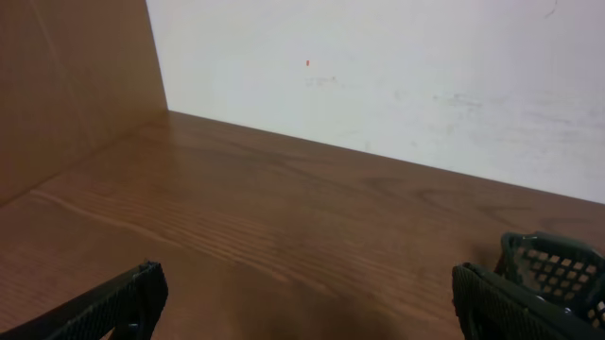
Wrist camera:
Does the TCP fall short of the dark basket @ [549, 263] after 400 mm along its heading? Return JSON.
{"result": false}
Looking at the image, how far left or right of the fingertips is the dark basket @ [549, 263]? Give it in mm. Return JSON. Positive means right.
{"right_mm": 286}
